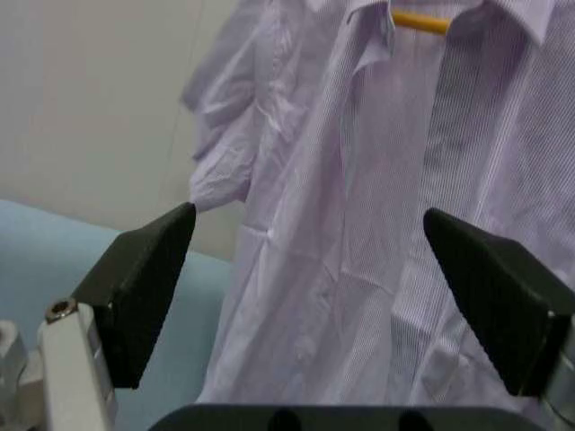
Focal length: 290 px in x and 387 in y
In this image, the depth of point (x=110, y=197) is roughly 54.4 centimeters.
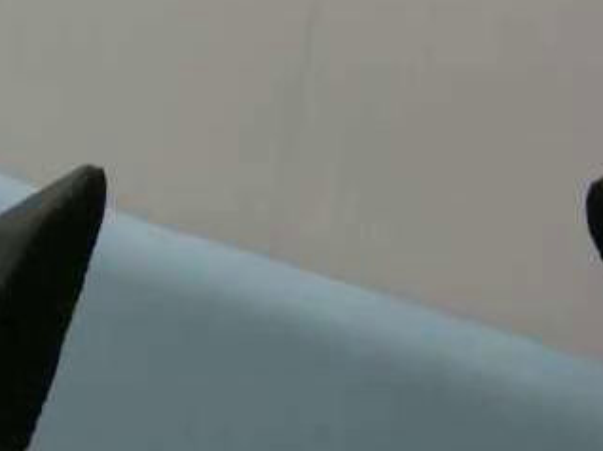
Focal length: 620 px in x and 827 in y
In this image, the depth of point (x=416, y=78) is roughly 78.1 centimeters.
